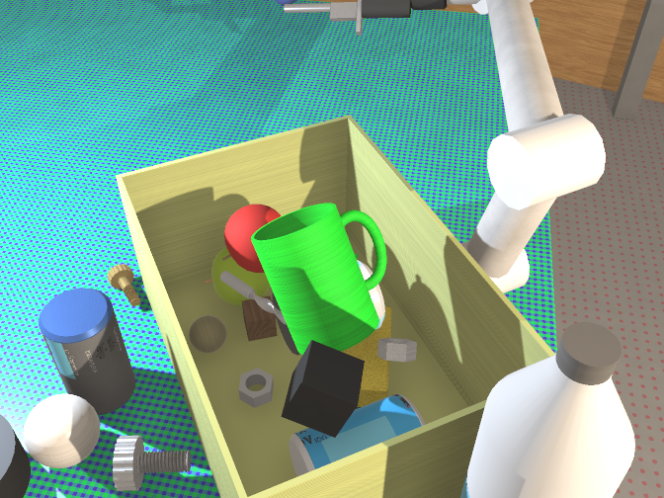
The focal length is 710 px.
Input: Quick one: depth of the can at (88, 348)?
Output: Depth: 63.3 centimetres.
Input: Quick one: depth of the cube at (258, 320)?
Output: Depth: 75.1 centimetres.
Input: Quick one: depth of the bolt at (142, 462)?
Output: Depth: 63.5 centimetres.
